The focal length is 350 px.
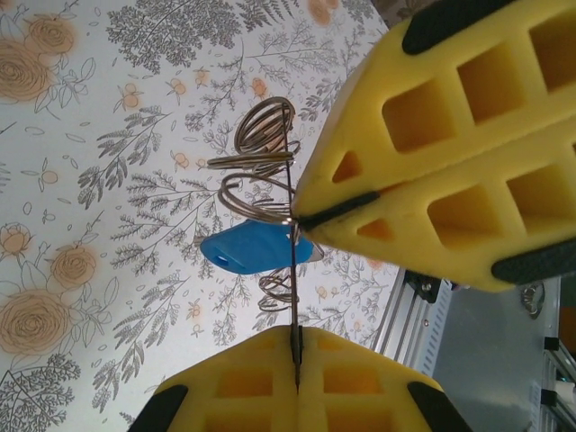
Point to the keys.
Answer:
[256,251]

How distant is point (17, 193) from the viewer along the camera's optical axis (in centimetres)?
23.2

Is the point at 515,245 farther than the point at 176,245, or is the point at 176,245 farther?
the point at 176,245

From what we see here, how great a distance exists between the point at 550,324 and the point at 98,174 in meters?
0.965

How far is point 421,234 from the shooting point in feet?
0.207

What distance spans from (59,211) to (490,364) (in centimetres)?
67.0

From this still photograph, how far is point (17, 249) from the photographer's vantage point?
22.7cm

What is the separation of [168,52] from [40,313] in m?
0.238

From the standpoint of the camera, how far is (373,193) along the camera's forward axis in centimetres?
6.3

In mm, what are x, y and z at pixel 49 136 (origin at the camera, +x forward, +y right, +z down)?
(248, -173, -57)

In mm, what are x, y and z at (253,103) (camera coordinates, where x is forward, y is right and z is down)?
(371, -40, -120)

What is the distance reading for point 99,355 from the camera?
24.6 centimetres

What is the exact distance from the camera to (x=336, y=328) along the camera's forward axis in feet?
1.282

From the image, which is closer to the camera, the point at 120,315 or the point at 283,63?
the point at 120,315

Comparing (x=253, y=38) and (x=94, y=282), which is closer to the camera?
(x=94, y=282)

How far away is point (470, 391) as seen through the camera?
54.7 cm

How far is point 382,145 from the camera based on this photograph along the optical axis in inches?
2.41

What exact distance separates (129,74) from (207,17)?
0.113 m
